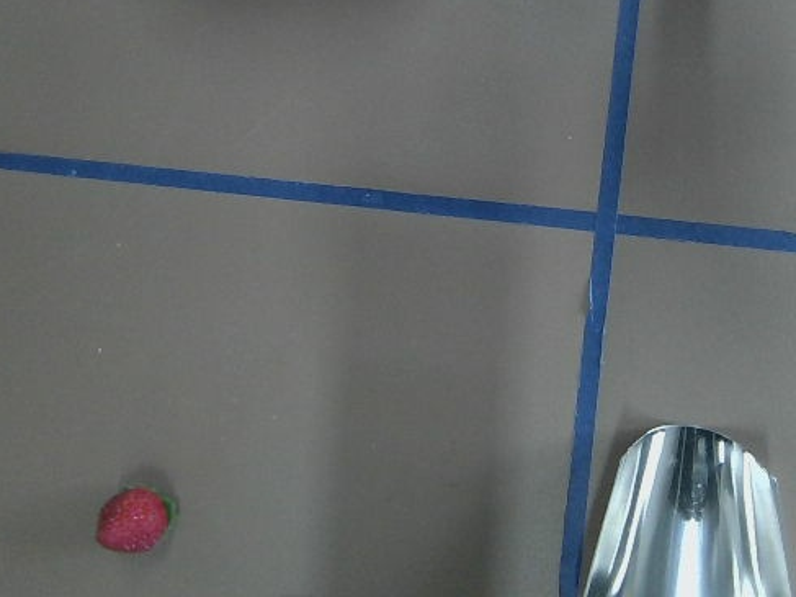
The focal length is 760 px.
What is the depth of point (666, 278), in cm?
37.2
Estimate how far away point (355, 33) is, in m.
0.398
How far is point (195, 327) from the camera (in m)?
0.397
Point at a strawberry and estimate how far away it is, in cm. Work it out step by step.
Location: (134, 519)
Endpoints: (103, 505), (163, 535)
Span in pixels = sqrt((163 - 103)^2 + (535 - 505)^2) = 67 px
Real span: about 3.3 cm
Distance from the camera = focal length * real span / span in pixels = 760 * 3.3 / 67 = 37.4 cm
